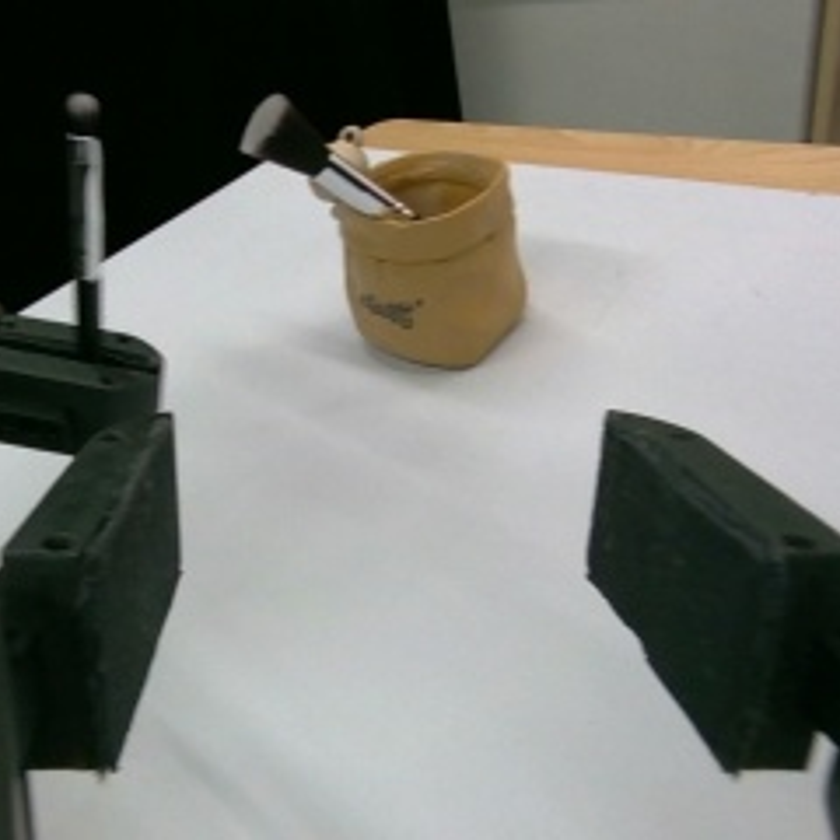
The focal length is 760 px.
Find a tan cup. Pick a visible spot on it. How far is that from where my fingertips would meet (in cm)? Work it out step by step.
Where the fingertips would meet: at (380, 463), depth ≈ 11.2 cm
Tan cup: at (439, 288), depth ≈ 32.4 cm
Ahead = object depth − fingertip depth = 32.4 − 11.2 = 21.2 cm
Right of the fingertips ≈ 4.2 cm
Down from the fingertips ≈ -6.2 cm
Distance = √(ahead² + right² + down²) = √(21.2² + 4.2² + (-6.2)²) = 22.5 cm
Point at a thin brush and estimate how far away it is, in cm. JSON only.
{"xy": [281, 141], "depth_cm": 29.2}
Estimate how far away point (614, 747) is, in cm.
20.5
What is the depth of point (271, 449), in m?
0.34
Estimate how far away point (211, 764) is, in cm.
23.5
